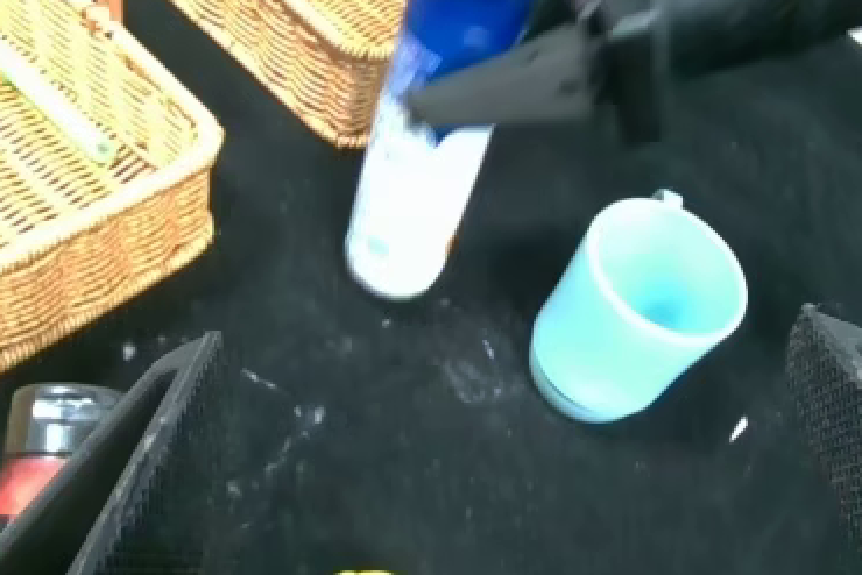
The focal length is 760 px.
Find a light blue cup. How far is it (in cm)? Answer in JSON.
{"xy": [599, 315], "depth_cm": 33.2}
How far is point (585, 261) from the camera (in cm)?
33.0
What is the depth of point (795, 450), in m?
0.425
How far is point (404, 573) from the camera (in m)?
0.326
